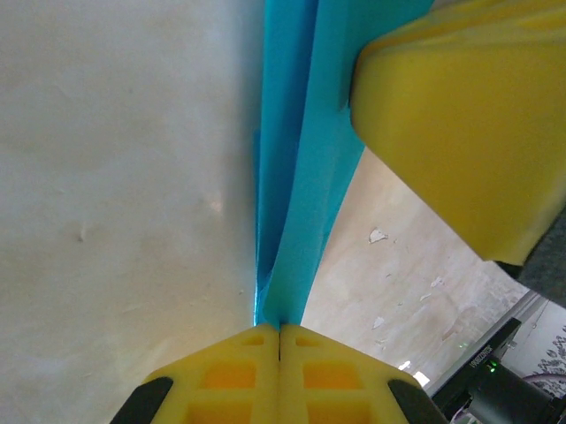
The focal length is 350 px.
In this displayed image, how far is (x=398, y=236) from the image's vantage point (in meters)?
0.129

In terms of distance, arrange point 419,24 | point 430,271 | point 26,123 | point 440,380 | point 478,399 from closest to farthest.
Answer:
point 26,123 → point 419,24 → point 430,271 → point 440,380 → point 478,399

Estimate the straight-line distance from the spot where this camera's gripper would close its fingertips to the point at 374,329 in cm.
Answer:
7.6

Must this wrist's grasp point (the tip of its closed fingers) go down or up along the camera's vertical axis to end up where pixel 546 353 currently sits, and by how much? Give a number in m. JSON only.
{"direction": "down", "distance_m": 0.204}

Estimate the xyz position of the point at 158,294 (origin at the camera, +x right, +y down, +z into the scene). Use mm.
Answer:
(-25, 17, 72)

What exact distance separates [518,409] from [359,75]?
15.87 inches

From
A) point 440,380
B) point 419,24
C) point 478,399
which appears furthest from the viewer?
point 478,399

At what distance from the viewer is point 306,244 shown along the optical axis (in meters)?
0.088

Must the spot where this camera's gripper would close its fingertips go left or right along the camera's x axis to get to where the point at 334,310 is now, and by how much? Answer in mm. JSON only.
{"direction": "right", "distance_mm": 20}

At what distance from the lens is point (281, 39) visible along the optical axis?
0.062 metres

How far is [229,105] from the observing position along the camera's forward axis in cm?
6.3

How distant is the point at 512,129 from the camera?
4.8 cm

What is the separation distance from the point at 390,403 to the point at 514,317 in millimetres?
465

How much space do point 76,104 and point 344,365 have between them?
6.6cm

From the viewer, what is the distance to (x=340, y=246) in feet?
0.355

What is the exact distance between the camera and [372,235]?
0.117 meters

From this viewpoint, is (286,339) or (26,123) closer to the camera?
(26,123)

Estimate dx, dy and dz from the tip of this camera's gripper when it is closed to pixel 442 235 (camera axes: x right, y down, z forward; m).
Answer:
(0.074, -0.025, 0.063)

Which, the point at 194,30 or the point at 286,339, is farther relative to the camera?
the point at 286,339

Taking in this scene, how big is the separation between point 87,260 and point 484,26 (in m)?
0.077

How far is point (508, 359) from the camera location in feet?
2.031

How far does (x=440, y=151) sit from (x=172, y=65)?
1.78 inches

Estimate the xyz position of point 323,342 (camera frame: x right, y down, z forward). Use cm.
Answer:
(1.0, 2.9, 7.9)

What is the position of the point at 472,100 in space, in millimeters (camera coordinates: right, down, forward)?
(29, -17, 51)

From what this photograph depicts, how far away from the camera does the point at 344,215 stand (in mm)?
102
